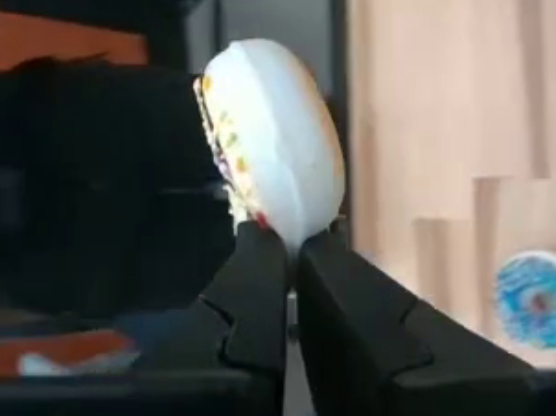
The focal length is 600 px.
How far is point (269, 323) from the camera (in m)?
0.069
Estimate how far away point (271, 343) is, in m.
0.064
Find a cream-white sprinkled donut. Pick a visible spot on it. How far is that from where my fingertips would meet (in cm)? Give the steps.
Where the fingertips would meet: at (288, 245), depth ≈ 10.9 cm
Cream-white sprinkled donut: at (267, 118), depth ≈ 9.8 cm
Forward = object depth - fingertip depth = 9.8 - 10.9 = -1.1 cm
Right of the fingertips ≈ -0.4 cm
Down from the fingertips ≈ -2.3 cm
Straight-line distance = √(forward² + right² + down²) = √((-1.1)² + (-0.4)² + (-2.3)²) = 2.6 cm
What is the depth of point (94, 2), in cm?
211.4
